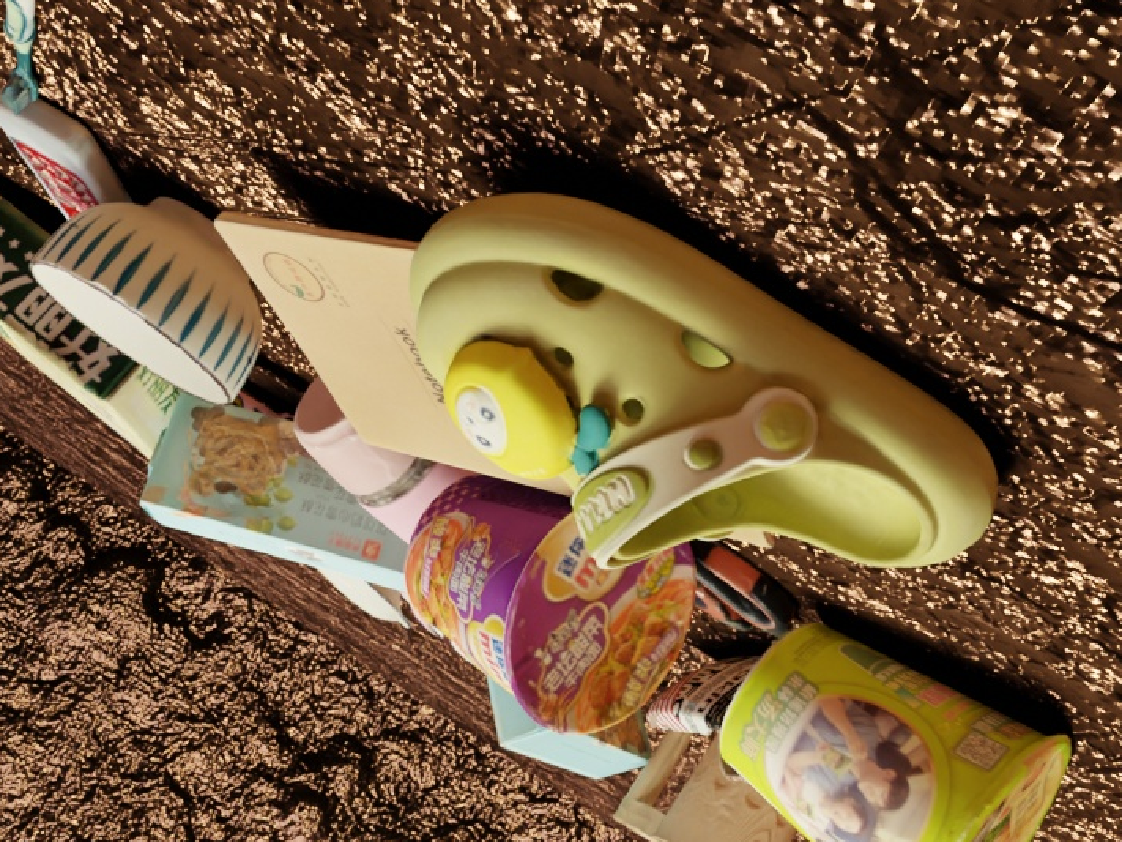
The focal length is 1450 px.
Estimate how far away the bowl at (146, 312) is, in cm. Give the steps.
Edge pixels: (52, 234), (252, 369)
Actual span: about 11.8 cm
Span in the image = sqrt((252 - 52)^2 + (369 - 234)^2) = 241 px
Distance from the camera = focal length * actual span / span in the image = 1450 * 11.8 / 241 = 71.0 cm
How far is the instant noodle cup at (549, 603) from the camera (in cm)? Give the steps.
Edge pixels: (406, 555), (676, 660)
Actual span: about 13.2 cm
Span in the image = sqrt((676 - 406)^2 + (660 - 555)^2) = 290 px
Distance from the camera = focal length * actual span / span in the image = 1450 * 13.2 / 290 = 66.0 cm
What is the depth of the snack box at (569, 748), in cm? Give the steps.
Edge pixels: (493, 718), (649, 754)
Actual span: about 11.4 cm
Span in the image = sqrt((649 - 493)^2 + (754 - 718)^2) = 160 px
Distance from the camera = focal length * actual span / span in the image = 1450 * 11.4 / 160 = 103.3 cm
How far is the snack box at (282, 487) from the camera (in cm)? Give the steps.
Edge pixels: (146, 473), (407, 546)
Actual span: about 16.5 cm
Span in the image = sqrt((407 - 146)^2 + (546 - 473)^2) = 271 px
Distance from the camera = focal length * actual span / span in the image = 1450 * 16.5 / 271 = 88.3 cm
